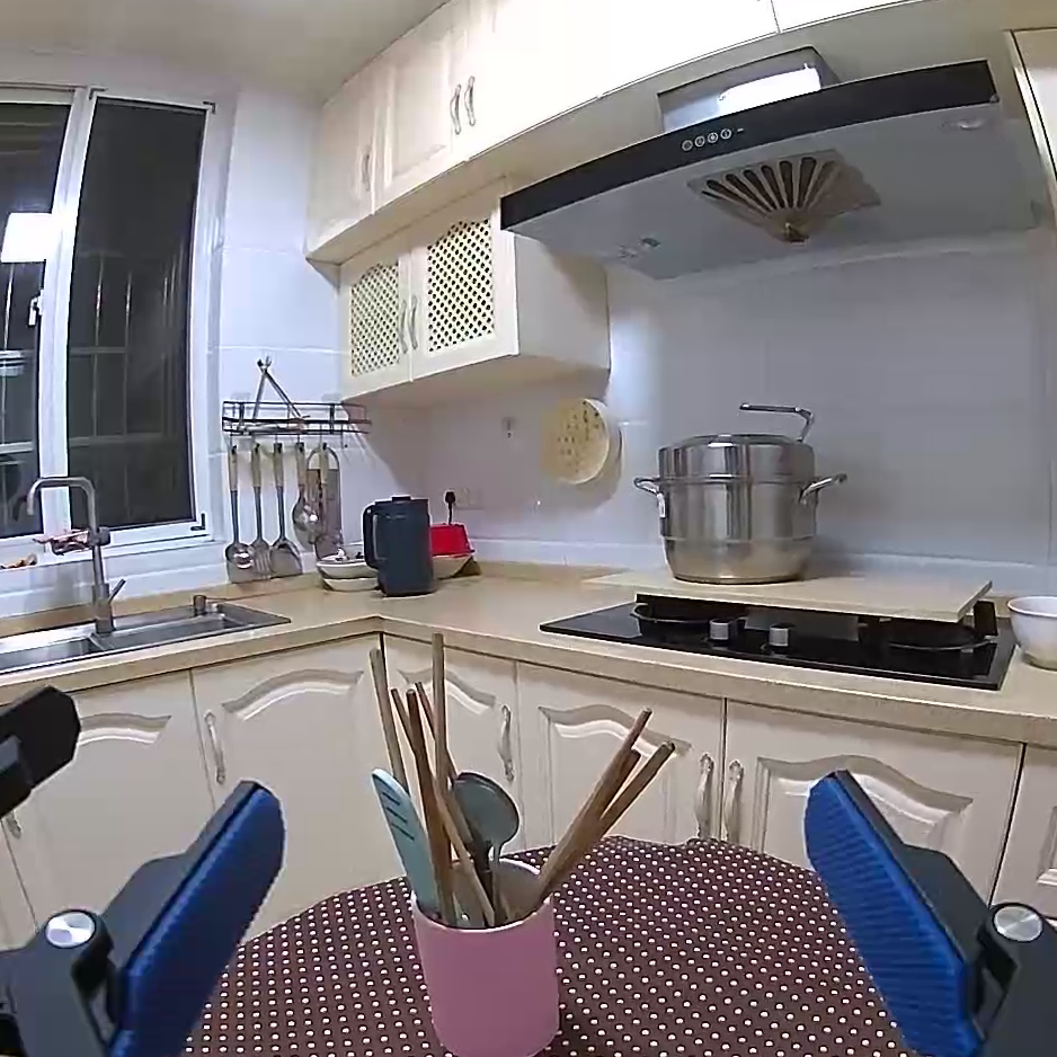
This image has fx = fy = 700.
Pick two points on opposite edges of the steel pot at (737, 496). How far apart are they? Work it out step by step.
Real span ≈ 29.6 cm
Edge pixels: (665, 547), (815, 466)
Span in the image = √((815 - 665)² + (547 - 466)²) = 170 px
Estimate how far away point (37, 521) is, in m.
1.446
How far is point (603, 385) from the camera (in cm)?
169.9
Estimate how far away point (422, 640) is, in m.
1.373
